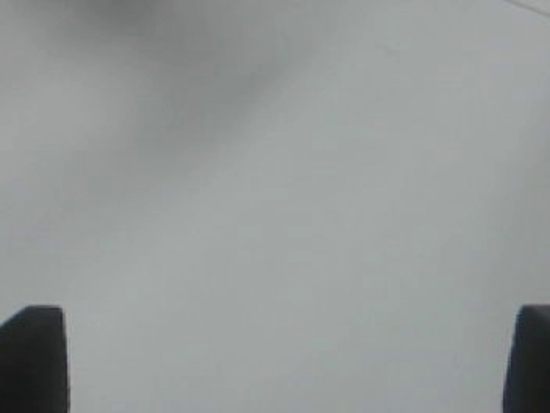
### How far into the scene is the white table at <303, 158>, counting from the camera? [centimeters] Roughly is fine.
42cm

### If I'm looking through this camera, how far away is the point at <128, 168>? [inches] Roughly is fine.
16in

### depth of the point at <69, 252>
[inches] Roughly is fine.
15in

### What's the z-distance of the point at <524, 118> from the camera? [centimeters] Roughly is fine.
44cm

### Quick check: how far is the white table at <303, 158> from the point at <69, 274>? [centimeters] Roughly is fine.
13cm

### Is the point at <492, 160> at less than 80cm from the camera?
Yes

